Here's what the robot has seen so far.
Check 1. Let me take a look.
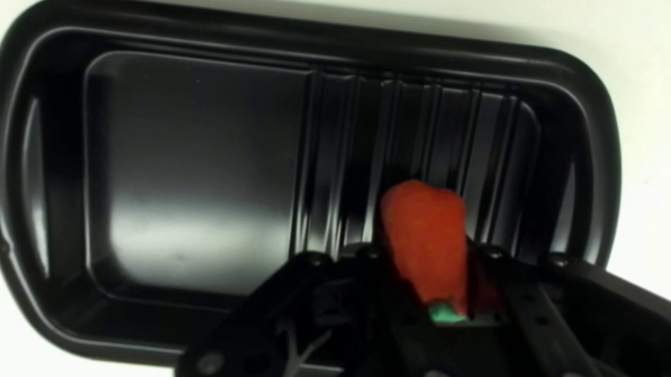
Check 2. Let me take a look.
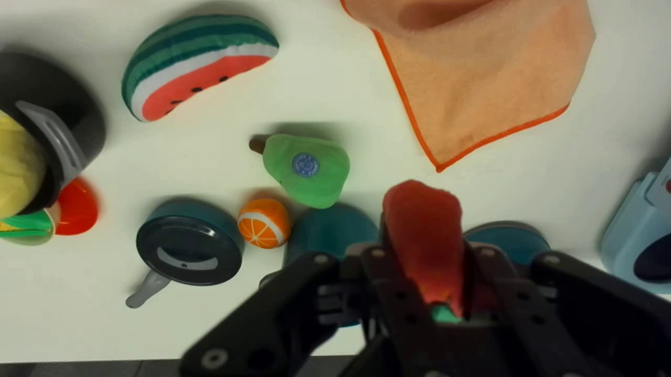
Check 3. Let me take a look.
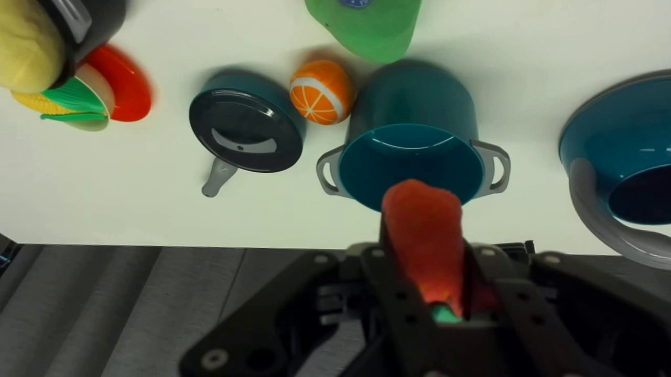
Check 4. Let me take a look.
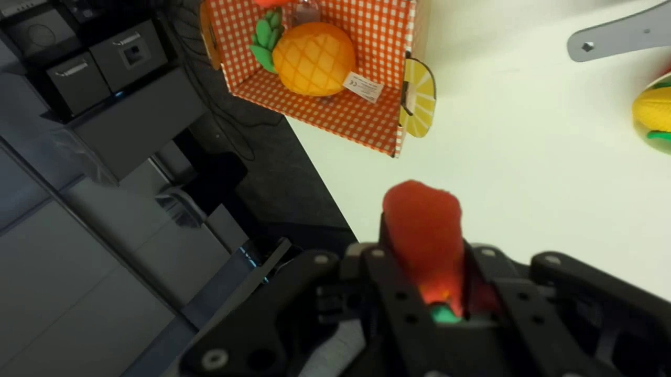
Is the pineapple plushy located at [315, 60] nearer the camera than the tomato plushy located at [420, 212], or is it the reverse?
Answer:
tomato plushy
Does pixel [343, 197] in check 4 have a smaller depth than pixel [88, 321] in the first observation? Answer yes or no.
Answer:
No
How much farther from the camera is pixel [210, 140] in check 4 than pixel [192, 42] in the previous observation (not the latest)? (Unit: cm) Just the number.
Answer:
238.3
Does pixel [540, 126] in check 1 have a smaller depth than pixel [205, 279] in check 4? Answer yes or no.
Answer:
Yes
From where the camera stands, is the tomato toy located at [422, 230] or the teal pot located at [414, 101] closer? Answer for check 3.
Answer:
tomato toy
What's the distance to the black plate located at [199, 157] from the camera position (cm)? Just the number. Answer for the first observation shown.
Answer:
18.0
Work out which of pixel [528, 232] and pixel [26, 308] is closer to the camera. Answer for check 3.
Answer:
pixel [528, 232]
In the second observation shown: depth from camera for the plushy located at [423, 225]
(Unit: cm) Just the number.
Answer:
14.0
